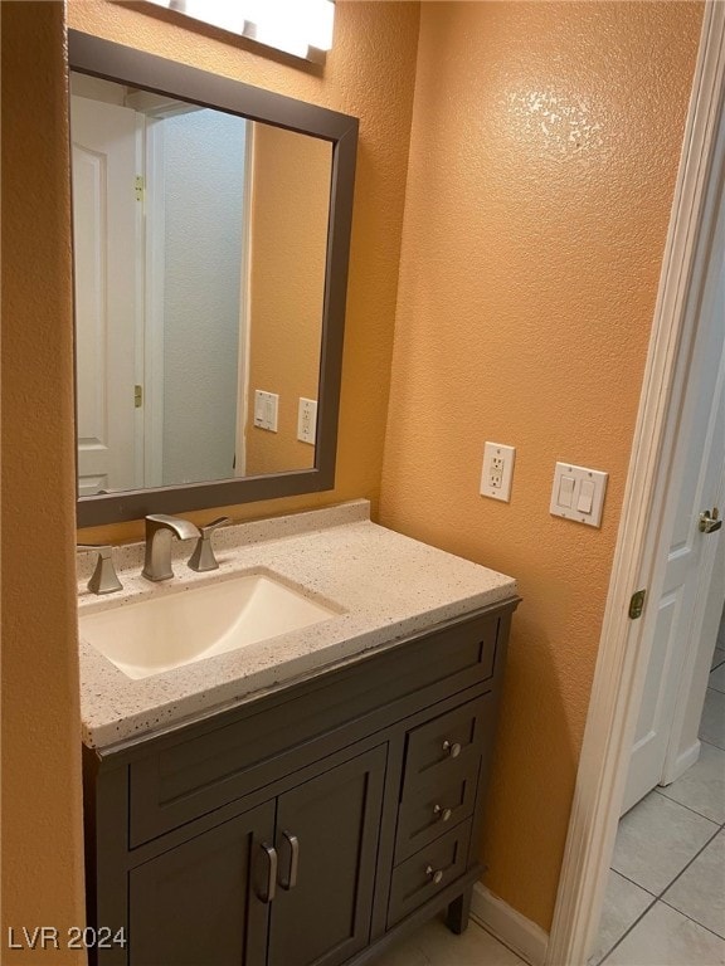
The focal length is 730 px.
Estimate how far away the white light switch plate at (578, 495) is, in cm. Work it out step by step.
Edges: (583, 466), (574, 522)
Actual span ≈ 11.8 cm
Span in the image = √((583 - 574)² + (522 - 466)²) = 57 px
Depth = focal length × actual span / span in the image = 730 × 11.8 / 57 = 151.1 cm
